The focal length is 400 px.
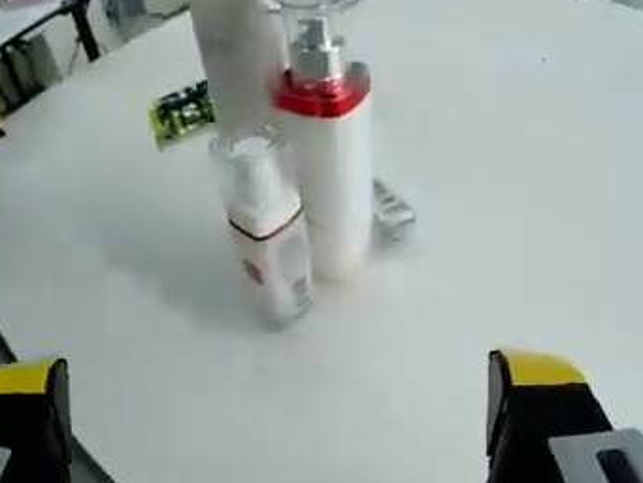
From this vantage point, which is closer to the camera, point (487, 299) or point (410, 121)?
point (487, 299)

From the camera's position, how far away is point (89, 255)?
282 millimetres

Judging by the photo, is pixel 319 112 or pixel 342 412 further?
pixel 342 412

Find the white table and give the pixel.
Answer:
(623, 183)

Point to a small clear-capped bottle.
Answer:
[264,225]

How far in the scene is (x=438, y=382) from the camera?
20.4 centimetres

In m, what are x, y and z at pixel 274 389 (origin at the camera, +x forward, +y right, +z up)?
(0.209, -0.024, -0.082)

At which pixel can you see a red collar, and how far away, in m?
(323, 95), 0.162 m

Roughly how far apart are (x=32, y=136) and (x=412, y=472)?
577mm

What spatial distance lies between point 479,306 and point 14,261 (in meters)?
0.37

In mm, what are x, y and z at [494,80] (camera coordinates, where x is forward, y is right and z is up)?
(410, 208, 180)

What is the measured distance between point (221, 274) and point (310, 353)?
0.278 ft

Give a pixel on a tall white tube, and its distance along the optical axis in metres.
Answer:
(230, 51), 0.175 metres

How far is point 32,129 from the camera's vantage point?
45.4 centimetres

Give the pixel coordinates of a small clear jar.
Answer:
(393, 212)

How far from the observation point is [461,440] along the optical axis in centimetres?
18.0

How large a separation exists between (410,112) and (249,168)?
270mm

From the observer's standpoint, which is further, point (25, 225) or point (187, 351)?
point (25, 225)

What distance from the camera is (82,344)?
8.99 inches

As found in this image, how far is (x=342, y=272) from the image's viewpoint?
0.826 feet

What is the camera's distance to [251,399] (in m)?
0.20

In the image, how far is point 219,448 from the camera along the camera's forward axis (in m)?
0.19
